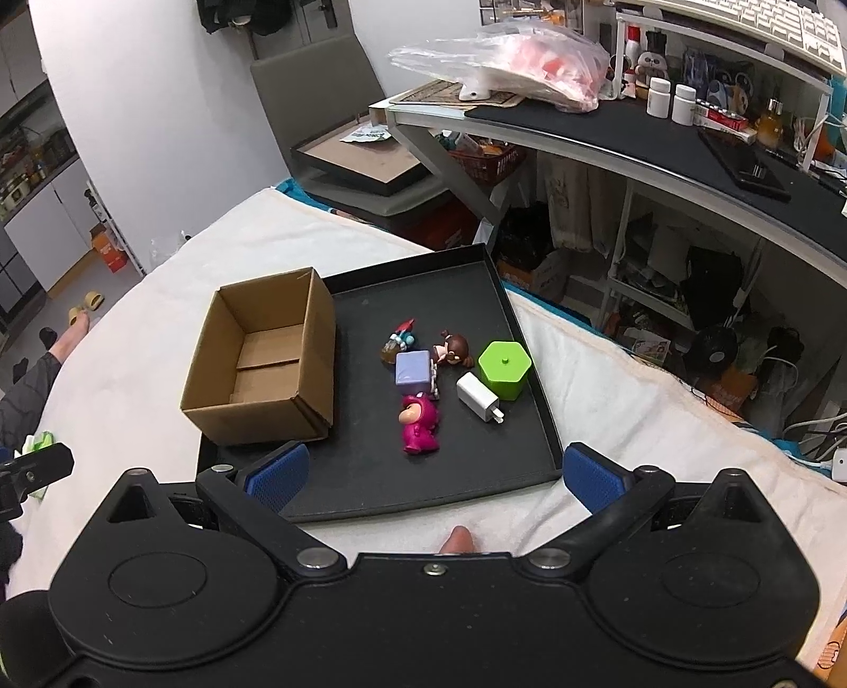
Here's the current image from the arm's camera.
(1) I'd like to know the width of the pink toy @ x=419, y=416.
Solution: 36 mm
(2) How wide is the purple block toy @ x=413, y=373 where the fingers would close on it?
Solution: 38 mm
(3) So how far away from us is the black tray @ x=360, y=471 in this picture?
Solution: 397 mm
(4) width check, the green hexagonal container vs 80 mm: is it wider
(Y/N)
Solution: N
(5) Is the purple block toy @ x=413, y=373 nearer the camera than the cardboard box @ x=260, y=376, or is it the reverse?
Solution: the purple block toy
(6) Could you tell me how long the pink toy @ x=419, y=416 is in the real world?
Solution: 59 mm
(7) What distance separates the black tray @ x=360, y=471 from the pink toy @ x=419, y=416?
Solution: 87 mm
